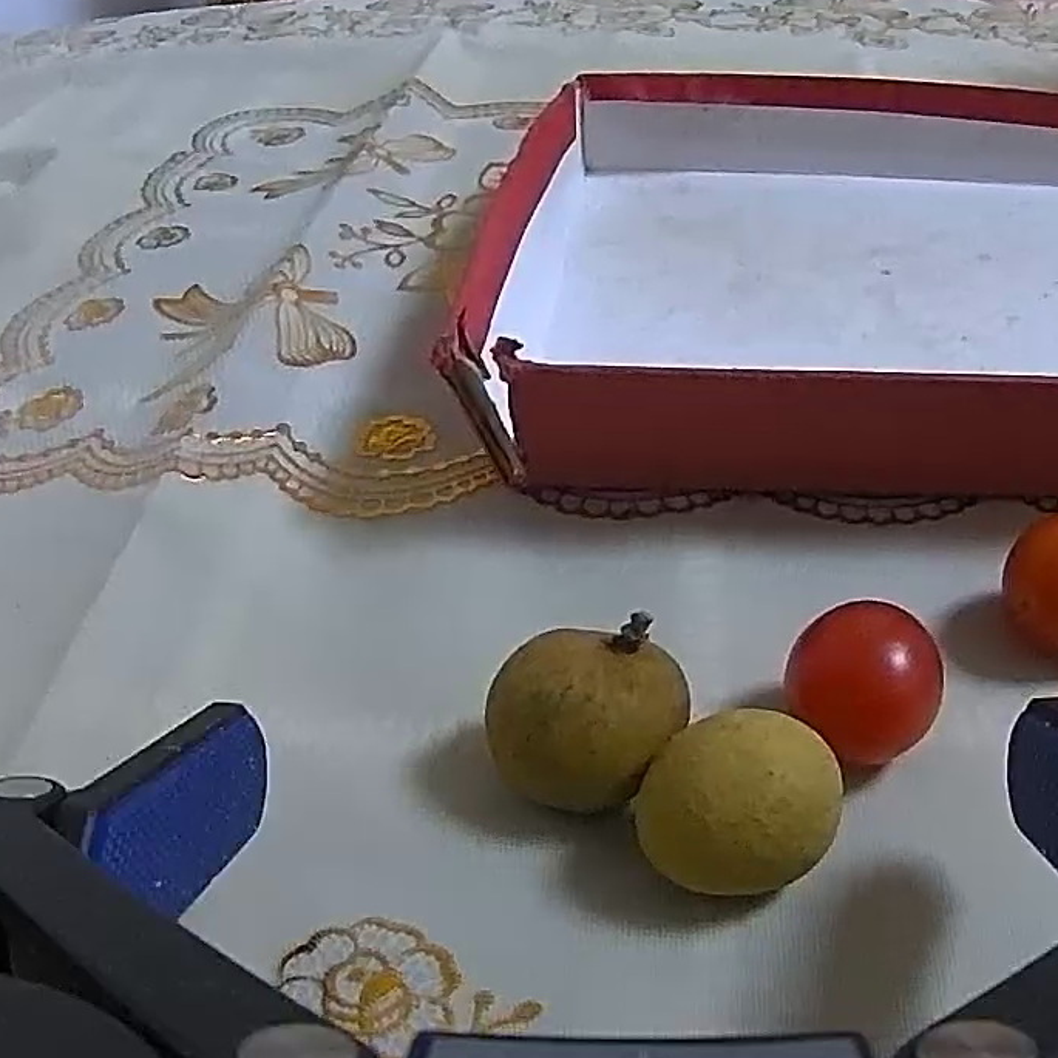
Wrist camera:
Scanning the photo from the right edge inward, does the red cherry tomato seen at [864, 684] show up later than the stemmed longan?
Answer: no
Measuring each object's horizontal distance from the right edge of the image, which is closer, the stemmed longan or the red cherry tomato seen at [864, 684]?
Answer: the red cherry tomato
